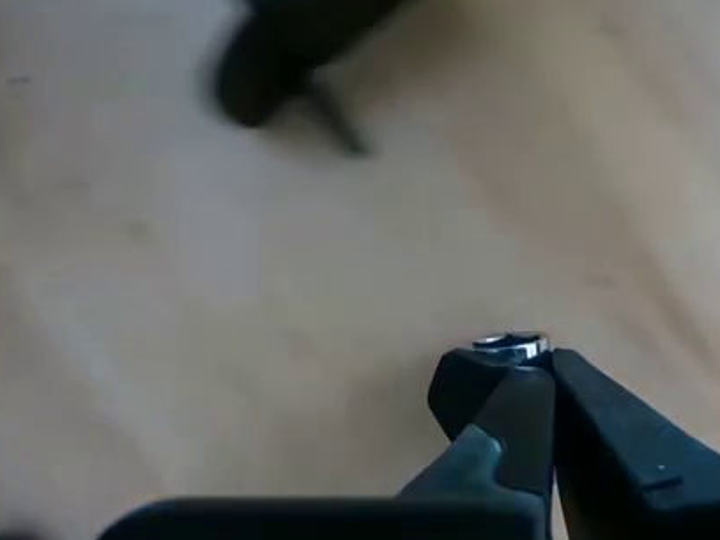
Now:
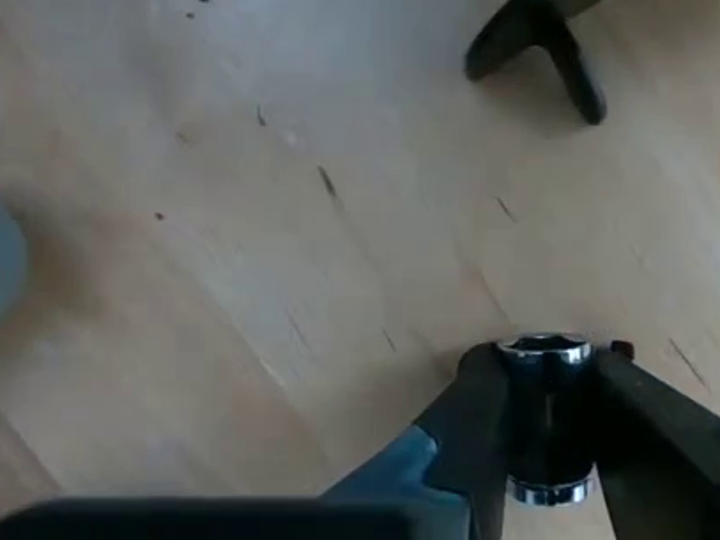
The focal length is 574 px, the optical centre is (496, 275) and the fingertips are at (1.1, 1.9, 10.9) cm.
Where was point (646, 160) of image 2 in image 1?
[416, 183]
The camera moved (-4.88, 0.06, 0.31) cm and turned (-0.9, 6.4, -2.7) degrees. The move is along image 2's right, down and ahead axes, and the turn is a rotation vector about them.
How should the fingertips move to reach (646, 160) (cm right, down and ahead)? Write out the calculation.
Same point in image 1: (416, 183)
Lens distortion: small
Corrected for the turn = (416, 183) rotated by (0.9, -6.4, 2.7) degrees = (354, 166)
Disparity in x = 354 - 646 = -292 px
Pixels from centre = 354 - 496 = -142 px
Depth = (focal length * move right - pixels from centre * move ahead) / disparity = (574 * (-4.88) - (-142) * 0.31) / (-292) = (-2801.12 - (-44.02)) / (-292) = -2757.1 / (-292) = 9.4 cm
Right of the camera = (x - centre x) * depth / focal length = (646 - 496) * 9.4 / 574 = 2.5 cm
Down from the camera = (y - centre y) * depth / focal length = (160 - 275) * 9.4 / 574 = -1.9 cm
Offset = (right, down, depth) - fingertips = (2.5, -1.9, 9.4) - (1.1, 1.9, 10.9) = (1.4, -3.8, -1.5) cm
If I closed now, would that point be between the fingertips? no
